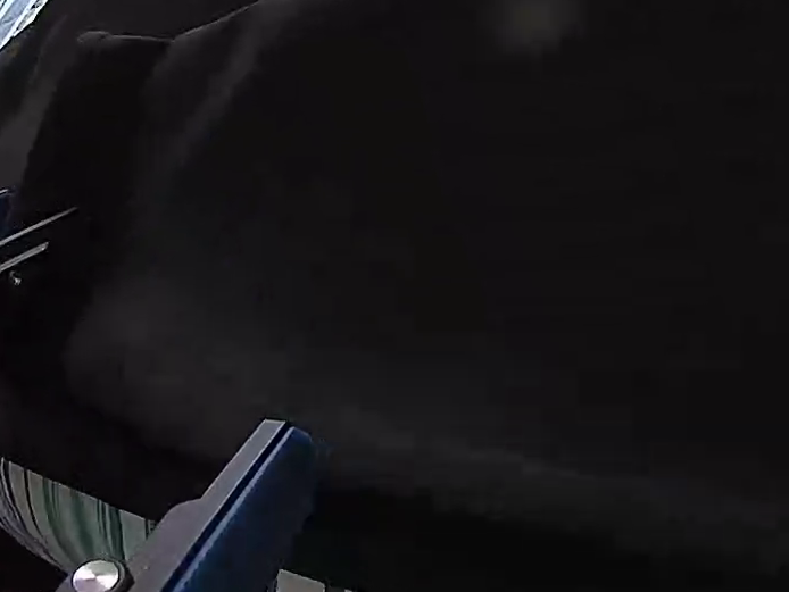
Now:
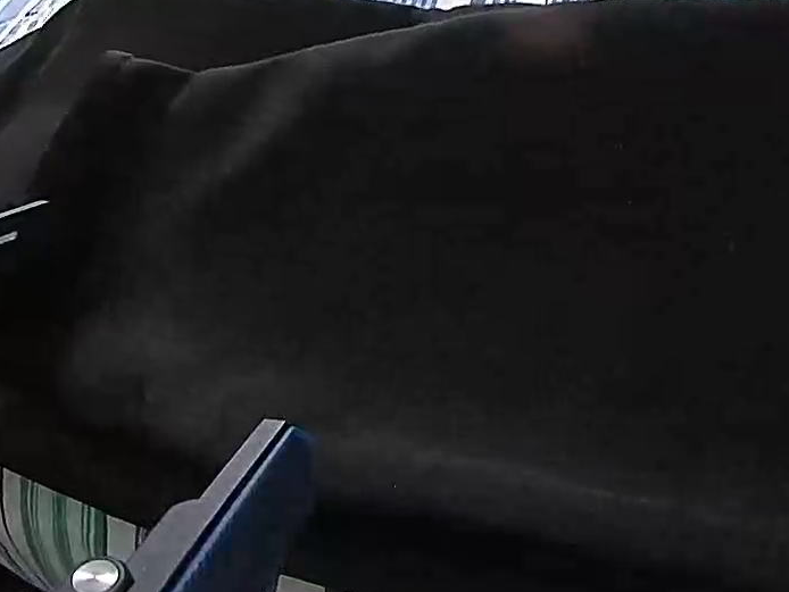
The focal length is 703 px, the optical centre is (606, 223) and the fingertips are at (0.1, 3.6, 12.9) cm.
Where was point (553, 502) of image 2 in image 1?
[554, 493]
